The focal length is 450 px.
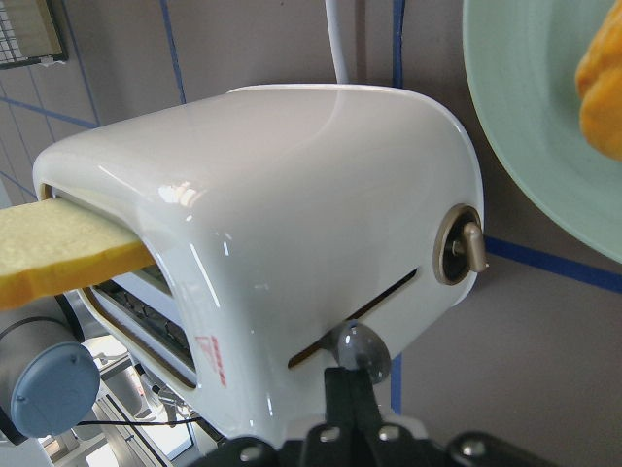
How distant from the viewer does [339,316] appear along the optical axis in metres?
0.167

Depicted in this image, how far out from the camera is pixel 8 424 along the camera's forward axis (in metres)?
0.563

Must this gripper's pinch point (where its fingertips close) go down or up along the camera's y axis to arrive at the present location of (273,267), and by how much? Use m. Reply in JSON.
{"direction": "up", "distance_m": 0.048}

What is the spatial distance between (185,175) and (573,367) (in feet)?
0.737

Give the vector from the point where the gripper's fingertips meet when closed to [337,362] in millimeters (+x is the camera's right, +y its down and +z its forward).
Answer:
(-3, -13, 1)

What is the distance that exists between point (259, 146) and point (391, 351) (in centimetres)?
10.6

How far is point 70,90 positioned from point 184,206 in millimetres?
610

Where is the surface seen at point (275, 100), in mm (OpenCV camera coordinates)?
(-23, -73, 254)

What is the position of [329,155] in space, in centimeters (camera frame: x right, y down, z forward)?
(0.5, -3.0, 17.7)

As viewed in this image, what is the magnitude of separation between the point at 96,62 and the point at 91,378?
0.425 meters

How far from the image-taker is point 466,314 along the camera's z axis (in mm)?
283

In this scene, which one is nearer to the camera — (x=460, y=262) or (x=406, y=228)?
(x=406, y=228)

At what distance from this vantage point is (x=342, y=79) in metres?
0.267

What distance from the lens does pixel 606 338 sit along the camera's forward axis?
0.224 meters

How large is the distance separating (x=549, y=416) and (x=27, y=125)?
1004mm

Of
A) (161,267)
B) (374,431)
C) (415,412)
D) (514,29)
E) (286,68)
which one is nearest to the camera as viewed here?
(374,431)

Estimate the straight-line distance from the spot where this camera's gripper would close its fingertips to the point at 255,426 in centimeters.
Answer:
3.5

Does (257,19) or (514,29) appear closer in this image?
(514,29)

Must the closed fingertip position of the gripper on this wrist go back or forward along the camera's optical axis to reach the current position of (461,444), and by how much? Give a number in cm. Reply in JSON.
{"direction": "back", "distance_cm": 5.4}

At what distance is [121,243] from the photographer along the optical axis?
0.187 metres

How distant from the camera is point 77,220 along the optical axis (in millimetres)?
212

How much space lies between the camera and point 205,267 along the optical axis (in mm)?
144

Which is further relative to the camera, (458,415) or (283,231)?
(458,415)

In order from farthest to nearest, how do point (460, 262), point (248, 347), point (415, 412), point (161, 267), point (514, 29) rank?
point (415, 412) → point (460, 262) → point (514, 29) → point (161, 267) → point (248, 347)

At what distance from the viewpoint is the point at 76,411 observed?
0.621 m

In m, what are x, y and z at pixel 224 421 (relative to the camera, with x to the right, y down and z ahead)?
(-0.037, 0.078, 0.182)

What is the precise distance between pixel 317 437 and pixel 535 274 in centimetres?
17.4
